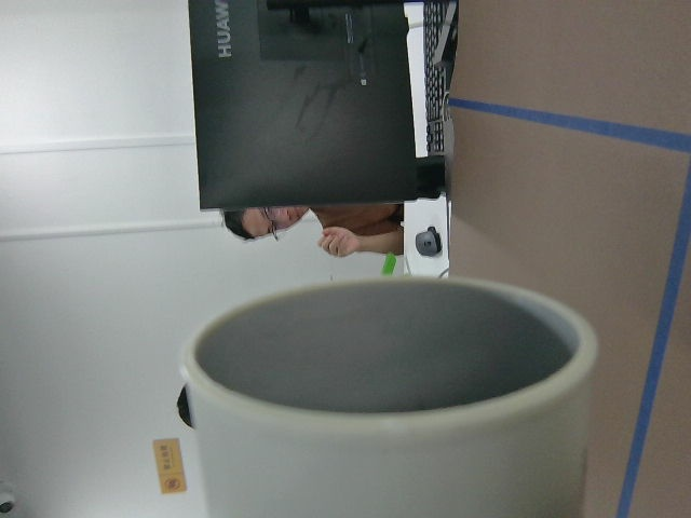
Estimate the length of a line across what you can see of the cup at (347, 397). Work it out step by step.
Physical span ~ 7.5 cm
Edge pixels: (189, 397), (587, 397)
Span in the image = 587 - 189 = 398 px
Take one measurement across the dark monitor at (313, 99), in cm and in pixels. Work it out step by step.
Physical span ~ 31.2 cm
Edge pixels: (194, 105), (410, 95)
Span in the image = sqrt((410 - 194)**2 + (105 - 95)**2) = 216 px
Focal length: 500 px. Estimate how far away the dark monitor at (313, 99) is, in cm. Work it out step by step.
Distance = focal length * physical span / span in the image = 500 * 31.2 / 216 = 72.2 cm
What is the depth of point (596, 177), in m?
0.37
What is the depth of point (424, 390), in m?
0.14
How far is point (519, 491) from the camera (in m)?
0.08
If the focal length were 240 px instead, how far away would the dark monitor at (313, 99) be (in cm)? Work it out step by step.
Distance = focal length * physical span / span in the image = 240 * 31.2 / 216 = 34.7 cm
